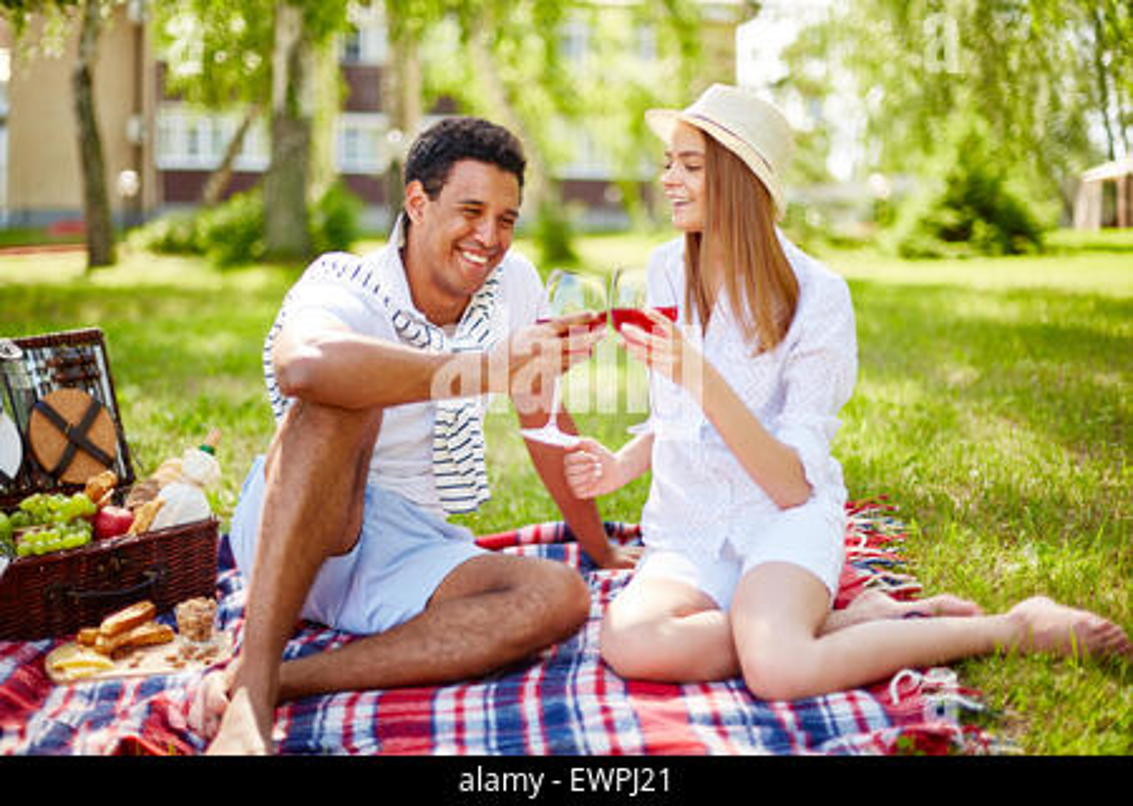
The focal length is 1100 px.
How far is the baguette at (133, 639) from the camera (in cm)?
314.8
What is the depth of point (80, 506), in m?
3.441
